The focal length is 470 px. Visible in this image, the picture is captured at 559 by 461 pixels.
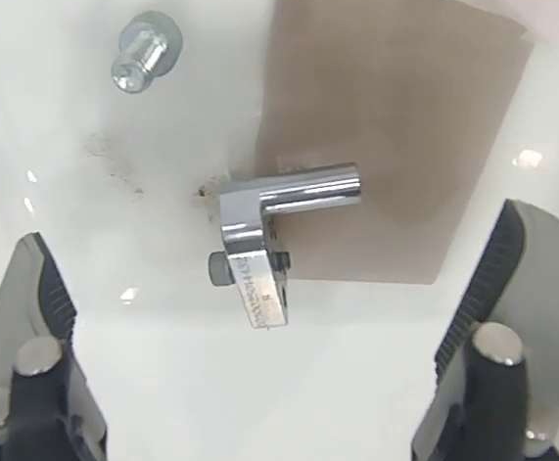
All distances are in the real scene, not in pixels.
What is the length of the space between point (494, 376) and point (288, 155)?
0.072m

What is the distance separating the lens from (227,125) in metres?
0.119

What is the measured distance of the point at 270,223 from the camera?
0.139 meters

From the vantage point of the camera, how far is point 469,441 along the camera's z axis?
73 mm

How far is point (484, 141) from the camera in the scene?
0.127 m

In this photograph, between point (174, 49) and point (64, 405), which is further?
point (174, 49)

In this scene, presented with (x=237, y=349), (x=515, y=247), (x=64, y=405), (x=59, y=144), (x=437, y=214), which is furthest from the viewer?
(x=237, y=349)

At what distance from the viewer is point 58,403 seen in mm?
78

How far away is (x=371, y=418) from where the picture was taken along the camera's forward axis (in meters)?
0.224

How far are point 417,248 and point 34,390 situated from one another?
11.6 centimetres

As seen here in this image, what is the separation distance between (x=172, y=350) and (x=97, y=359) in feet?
0.106

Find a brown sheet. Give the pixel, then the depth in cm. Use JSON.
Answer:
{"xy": [442, 64], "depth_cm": 11.2}

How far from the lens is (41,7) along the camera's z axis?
0.097 metres

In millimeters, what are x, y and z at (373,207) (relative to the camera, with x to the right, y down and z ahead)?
(29, -7, 139)

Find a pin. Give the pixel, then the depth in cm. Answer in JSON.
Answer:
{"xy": [260, 234], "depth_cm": 11.6}

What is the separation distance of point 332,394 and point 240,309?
0.231ft

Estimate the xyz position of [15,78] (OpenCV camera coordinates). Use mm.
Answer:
(-63, -37, 107)

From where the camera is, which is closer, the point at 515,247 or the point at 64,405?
the point at 64,405

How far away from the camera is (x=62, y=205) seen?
133 millimetres
